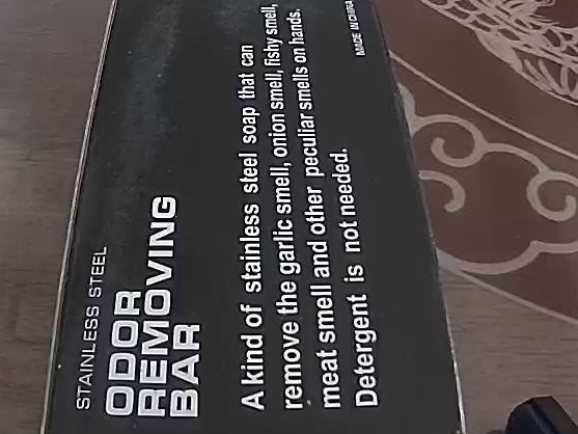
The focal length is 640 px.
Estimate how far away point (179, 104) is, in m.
0.110
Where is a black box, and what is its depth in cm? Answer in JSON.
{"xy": [250, 304], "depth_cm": 8.6}
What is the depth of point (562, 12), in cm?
17.8
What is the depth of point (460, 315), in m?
0.118
